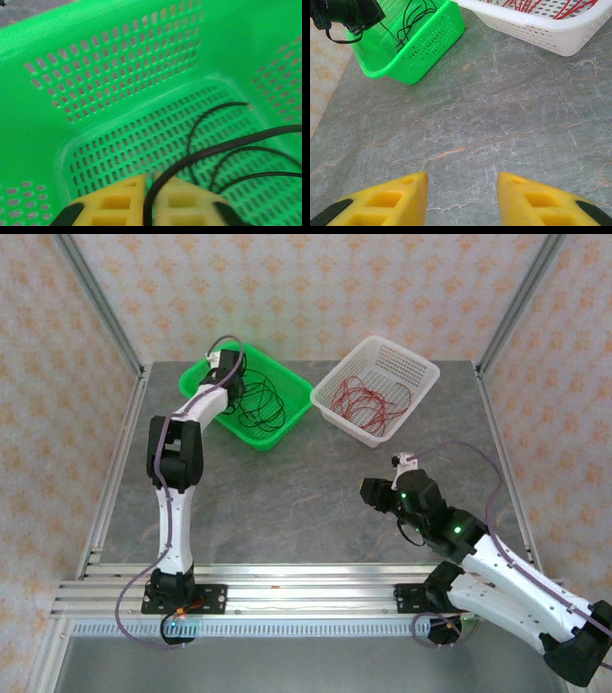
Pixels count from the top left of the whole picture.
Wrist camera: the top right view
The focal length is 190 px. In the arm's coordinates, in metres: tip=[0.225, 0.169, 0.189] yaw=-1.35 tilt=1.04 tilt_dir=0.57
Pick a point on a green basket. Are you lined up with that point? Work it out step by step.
Green basket: pixel (427, 42)
Where the gripper would land, going straight down: (535, 196)
Gap right in the picture ≈ -0.139 m
Gap up in the picture ≈ 0.279 m
Picture right, in the arm's axes = (cos(yaw), sin(yaw)) = (cos(-1.35), sin(-1.35)) = (0.219, -0.976)
Picture up, in the arm's axes = (-sin(yaw), cos(yaw)) = (0.976, 0.219)
Move = gap right × picture right + gap up × picture up = -0.139 × (0.219, -0.976) + 0.279 × (0.976, 0.219) = (0.242, 0.197) m
Target = tip + move = (0.225, 0.169) + (0.242, 0.197) = (0.467, 0.366) m
Length of the move = √(0.242² + 0.197²) = 0.312 m
Lined up (within 0.02 m)? 0.312 ≥ 0.02, so no
